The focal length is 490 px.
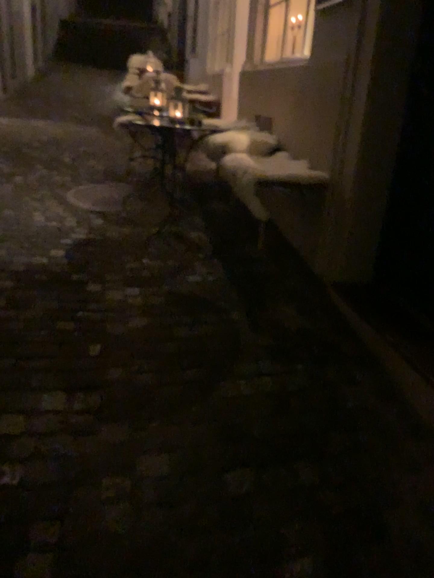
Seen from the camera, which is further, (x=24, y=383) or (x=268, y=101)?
(x=268, y=101)

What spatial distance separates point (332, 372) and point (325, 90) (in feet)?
5.03

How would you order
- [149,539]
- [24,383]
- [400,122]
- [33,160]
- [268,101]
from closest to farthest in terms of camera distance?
[149,539]
[24,383]
[400,122]
[268,101]
[33,160]

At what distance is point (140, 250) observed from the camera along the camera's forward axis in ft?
10.1

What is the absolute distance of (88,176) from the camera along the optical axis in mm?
4344

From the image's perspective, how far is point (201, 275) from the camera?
9.11 ft

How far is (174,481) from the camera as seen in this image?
151 centimetres

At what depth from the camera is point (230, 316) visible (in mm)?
2387

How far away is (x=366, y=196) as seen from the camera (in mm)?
2410

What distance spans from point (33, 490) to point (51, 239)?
6.45 ft

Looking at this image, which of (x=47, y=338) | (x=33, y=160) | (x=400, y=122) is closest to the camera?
(x=47, y=338)

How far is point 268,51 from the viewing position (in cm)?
441

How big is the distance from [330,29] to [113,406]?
2.17m

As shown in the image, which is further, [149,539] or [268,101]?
[268,101]

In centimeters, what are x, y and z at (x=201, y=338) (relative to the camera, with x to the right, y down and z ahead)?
(-7, 25, 221)

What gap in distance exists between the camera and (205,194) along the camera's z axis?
4168 mm

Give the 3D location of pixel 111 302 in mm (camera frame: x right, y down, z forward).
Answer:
(-537, 101, 2477)

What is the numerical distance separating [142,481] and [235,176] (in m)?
1.91

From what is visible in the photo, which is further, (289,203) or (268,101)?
(268,101)

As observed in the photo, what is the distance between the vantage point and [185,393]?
188 cm

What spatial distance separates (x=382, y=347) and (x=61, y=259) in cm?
185

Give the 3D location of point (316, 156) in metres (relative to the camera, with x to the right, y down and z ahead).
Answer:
(0.57, -0.72, 2.78)

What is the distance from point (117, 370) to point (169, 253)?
1.20 m
